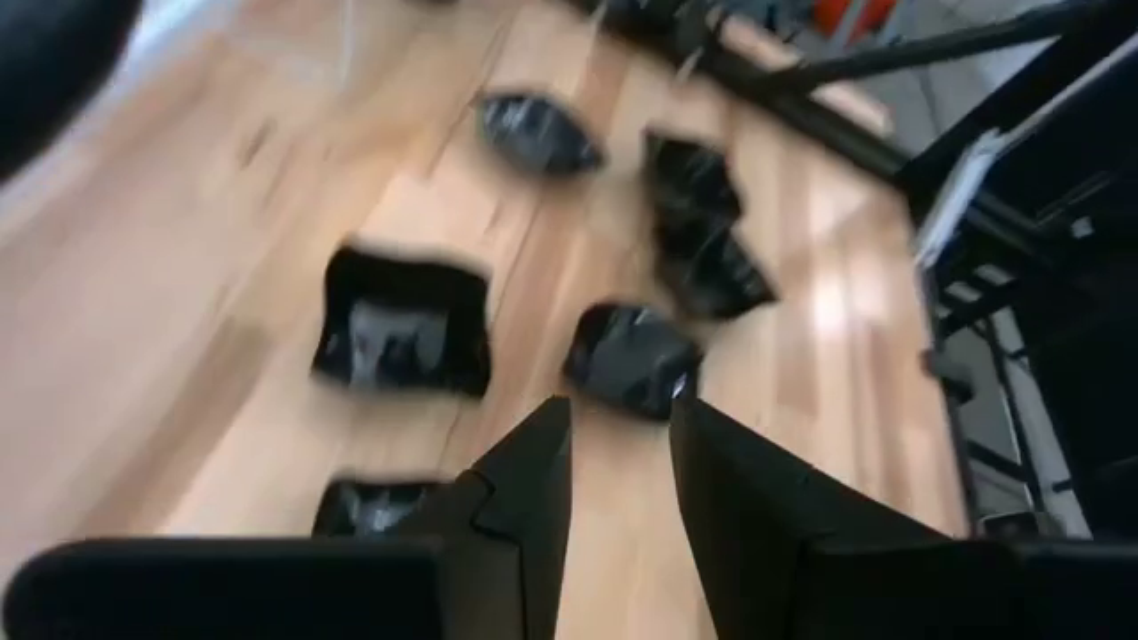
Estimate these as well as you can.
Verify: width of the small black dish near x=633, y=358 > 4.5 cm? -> yes
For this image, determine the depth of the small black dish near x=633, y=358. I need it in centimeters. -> I'd estimate 36.7 cm.
